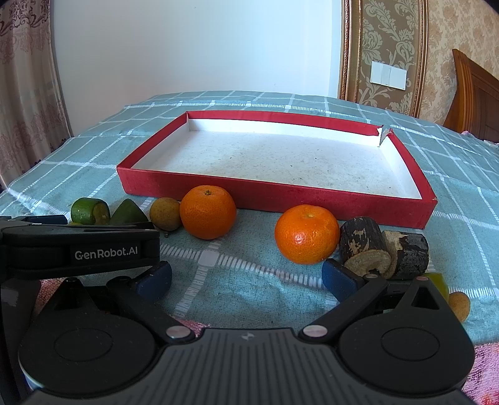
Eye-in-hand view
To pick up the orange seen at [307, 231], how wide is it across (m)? 0.044
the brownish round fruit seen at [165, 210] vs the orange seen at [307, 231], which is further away brownish round fruit
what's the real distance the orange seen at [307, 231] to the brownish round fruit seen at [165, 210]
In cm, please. 10.9
